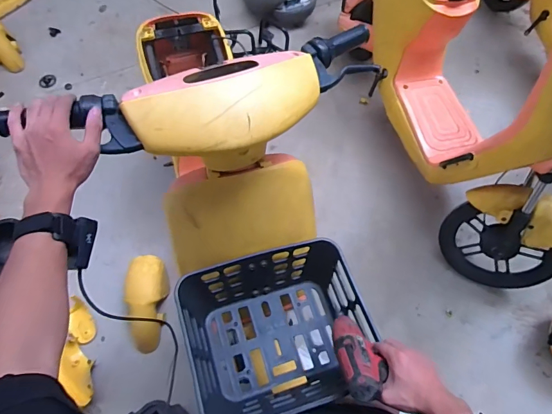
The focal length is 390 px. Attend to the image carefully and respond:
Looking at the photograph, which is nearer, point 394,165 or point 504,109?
point 394,165

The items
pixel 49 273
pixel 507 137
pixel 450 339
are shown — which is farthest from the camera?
pixel 450 339

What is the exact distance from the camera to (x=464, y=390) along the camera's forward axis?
1208mm

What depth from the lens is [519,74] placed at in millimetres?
1717

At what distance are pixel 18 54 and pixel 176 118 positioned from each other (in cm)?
129.5

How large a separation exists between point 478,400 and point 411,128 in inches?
35.80

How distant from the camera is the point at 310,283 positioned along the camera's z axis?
0.769m

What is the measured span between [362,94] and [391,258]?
763 mm

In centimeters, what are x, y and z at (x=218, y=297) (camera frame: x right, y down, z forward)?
(-10.7, 16.9, 72.2)

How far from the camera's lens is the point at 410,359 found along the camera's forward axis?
541 millimetres

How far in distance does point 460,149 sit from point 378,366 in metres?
1.045

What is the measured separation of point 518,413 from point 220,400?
1041 mm

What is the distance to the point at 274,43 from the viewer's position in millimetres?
1870

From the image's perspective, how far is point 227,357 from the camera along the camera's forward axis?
0.677 metres

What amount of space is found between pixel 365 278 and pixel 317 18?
4.657ft

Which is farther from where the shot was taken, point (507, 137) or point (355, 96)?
point (355, 96)

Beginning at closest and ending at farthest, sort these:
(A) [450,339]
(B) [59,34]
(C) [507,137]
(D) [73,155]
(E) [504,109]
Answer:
(D) [73,155], (C) [507,137], (A) [450,339], (B) [59,34], (E) [504,109]

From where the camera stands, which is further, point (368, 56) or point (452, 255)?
point (368, 56)

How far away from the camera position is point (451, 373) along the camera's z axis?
123.3 cm

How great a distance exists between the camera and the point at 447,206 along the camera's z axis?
1.500 m

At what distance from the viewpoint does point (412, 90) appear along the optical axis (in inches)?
56.98

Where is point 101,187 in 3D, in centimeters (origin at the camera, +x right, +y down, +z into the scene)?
(-57.4, -6.5, 128.2)

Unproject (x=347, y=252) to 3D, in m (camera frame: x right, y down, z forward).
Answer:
(0.257, 0.166, 1.399)
